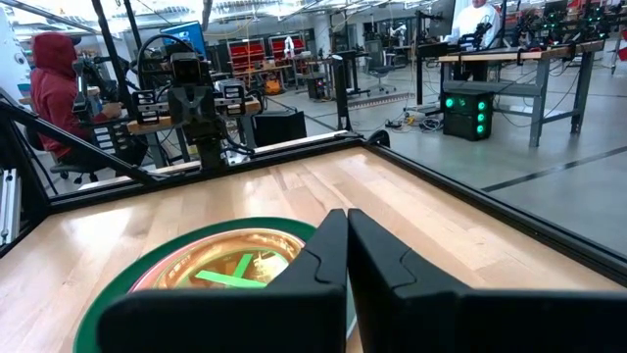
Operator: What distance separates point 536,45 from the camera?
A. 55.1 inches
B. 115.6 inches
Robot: B
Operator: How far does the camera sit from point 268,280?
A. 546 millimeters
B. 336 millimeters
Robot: B
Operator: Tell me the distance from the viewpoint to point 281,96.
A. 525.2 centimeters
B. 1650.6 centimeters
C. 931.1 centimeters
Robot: A
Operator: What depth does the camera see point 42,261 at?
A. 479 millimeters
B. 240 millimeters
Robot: A
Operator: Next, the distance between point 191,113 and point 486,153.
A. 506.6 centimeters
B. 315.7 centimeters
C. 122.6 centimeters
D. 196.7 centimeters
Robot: B
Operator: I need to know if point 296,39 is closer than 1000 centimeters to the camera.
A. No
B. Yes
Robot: B
